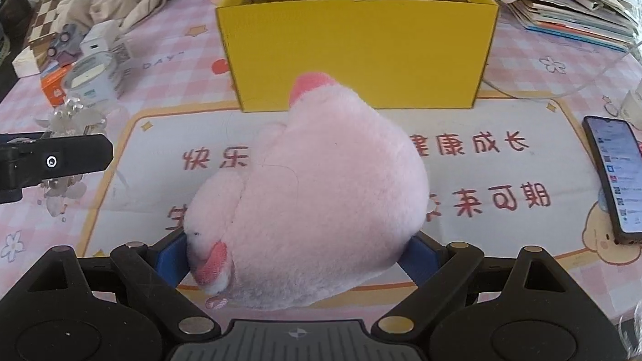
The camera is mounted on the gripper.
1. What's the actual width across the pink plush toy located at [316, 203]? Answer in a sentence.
To grasp the pink plush toy located at [316, 203], the gripper must open about 6.0 cm.
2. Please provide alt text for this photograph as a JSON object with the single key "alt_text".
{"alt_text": "A black robotic gripper holds a pink plush toy above a table covered with a cloth bearing Chinese characters, with a yellow box behind it and a smartphone to the right."}
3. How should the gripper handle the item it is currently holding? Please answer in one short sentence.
It should grip the soft plush toy gently but securely, so that it neither slips nor is crushed.
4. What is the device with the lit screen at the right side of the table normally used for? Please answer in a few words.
Calls, messaging and using apps
